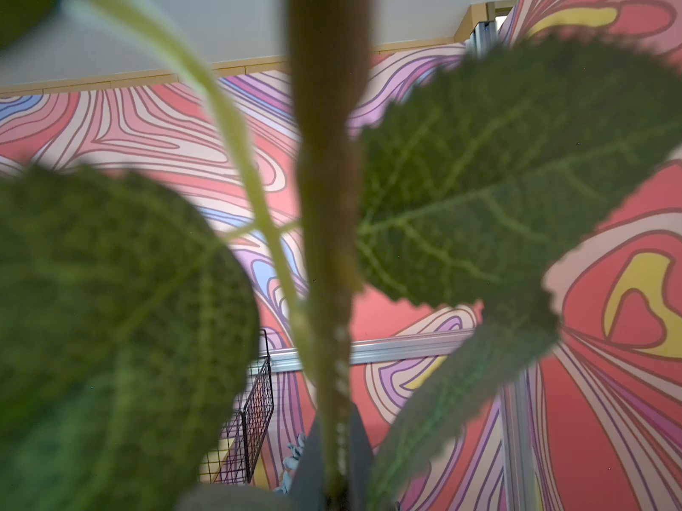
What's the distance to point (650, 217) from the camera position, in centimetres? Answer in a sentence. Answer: The distance from the camera to point (650, 217) is 27.1 centimetres.
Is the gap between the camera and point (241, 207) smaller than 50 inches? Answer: yes
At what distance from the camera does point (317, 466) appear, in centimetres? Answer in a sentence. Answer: Point (317, 466) has a depth from the camera of 6.8 centimetres.
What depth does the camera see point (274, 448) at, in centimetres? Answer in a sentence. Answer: The depth of point (274, 448) is 53.5 centimetres.
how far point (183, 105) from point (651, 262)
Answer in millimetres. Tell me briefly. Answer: Straight-line distance, point (183, 105) to point (651, 262): 710 millimetres.
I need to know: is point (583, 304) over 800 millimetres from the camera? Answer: no
